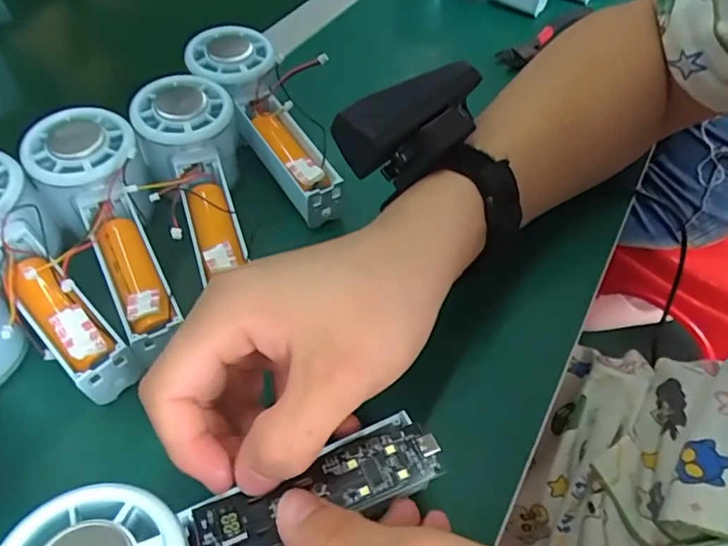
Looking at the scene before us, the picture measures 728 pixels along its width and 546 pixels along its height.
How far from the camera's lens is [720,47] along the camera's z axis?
281mm

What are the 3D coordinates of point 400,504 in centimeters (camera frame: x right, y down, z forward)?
(1.4, 8.8, 21.1)

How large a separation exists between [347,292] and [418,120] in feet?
0.299

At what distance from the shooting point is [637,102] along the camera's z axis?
1.068 ft

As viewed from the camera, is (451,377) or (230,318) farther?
(451,377)

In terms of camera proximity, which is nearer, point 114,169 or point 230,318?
point 230,318

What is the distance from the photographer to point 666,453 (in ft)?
1.242

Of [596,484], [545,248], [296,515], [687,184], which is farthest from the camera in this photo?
[687,184]

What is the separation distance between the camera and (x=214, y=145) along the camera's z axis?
31.5 centimetres

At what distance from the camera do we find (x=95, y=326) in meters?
0.257

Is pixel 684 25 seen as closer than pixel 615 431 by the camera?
Yes

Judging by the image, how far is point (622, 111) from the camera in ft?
1.059

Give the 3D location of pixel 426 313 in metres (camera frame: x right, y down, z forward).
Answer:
(0.024, 0.016, 0.212)

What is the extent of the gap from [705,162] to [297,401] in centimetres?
64.2

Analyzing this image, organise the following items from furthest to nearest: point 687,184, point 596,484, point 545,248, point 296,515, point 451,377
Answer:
point 687,184, point 596,484, point 545,248, point 451,377, point 296,515

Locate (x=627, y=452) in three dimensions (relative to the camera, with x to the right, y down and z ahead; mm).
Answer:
(180, 122, 377)

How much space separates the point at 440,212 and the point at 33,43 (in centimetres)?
99.4

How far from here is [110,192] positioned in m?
0.296

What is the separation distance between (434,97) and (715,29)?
0.518 feet

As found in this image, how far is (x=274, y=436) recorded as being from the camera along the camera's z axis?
18.5 cm

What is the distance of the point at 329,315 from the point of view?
0.644 feet

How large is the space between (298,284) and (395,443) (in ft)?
0.246

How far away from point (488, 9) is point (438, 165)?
40.8 centimetres
